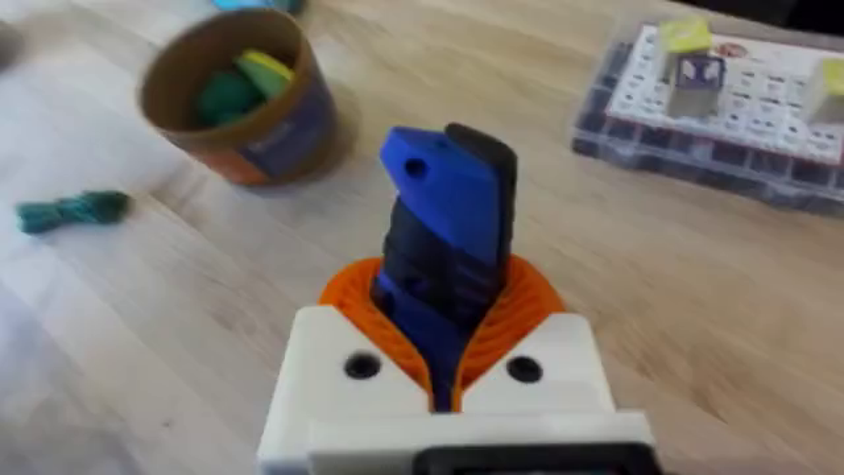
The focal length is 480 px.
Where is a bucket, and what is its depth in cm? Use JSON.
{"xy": [261, 149], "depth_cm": 37.4}
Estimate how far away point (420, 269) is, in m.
0.151
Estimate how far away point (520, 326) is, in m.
0.138
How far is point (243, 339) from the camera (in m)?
0.363
